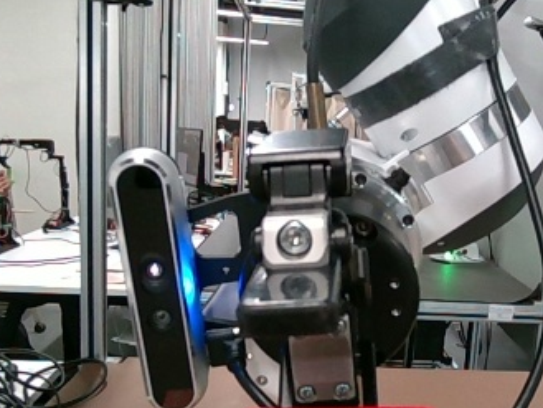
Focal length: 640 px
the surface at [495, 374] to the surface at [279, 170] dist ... 1.235 m.
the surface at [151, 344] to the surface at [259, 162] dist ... 0.123 m.
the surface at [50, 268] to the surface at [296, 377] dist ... 2.194 m.
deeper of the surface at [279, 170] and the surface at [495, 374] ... The surface at [495, 374].
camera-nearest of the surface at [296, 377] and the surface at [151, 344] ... The surface at [296, 377].
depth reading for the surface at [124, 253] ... 0.277 m.
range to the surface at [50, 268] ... 2.254 m.
